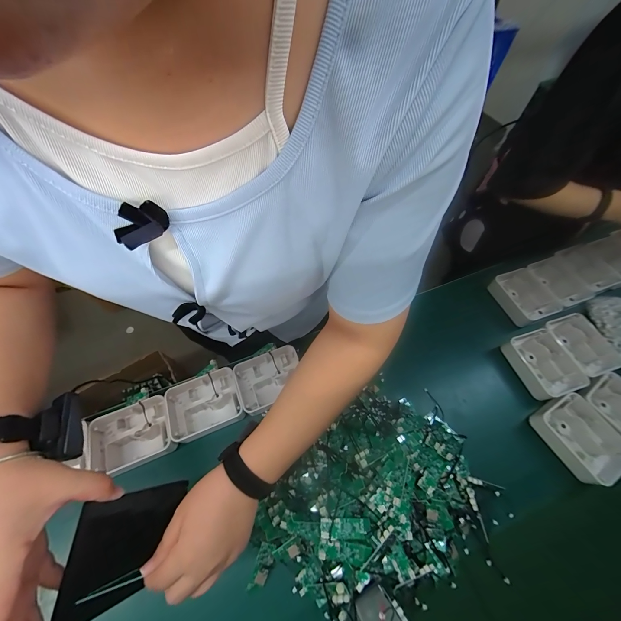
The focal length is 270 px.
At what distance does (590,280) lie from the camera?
26.01 inches

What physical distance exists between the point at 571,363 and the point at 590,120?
424 millimetres

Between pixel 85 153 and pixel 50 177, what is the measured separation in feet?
0.10

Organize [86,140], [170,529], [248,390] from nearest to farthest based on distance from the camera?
1. [86,140]
2. [170,529]
3. [248,390]

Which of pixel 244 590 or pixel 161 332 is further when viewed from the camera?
pixel 161 332

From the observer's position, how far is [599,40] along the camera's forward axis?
452 mm

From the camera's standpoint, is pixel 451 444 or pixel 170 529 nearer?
pixel 170 529

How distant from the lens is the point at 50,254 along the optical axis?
22.6cm

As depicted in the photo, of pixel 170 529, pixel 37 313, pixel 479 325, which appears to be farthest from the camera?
pixel 479 325

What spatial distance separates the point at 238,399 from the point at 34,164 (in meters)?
0.42

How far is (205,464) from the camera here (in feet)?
1.63

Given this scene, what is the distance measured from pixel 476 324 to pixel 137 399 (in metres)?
0.84

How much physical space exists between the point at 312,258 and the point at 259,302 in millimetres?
73

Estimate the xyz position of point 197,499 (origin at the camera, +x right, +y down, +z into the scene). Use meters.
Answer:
(-0.121, 0.203, 0.293)

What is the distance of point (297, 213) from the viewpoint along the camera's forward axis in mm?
192

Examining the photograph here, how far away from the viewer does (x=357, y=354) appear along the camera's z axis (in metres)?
0.30

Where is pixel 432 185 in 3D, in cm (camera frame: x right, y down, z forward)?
(8.8, -9.1, 19.8)

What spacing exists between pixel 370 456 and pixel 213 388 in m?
0.31

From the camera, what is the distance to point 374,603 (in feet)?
1.15

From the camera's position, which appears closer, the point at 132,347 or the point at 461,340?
the point at 461,340

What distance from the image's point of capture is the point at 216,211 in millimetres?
195

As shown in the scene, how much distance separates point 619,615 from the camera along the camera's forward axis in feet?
1.50

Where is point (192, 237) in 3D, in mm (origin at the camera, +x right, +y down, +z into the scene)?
(-91, -56, 210)
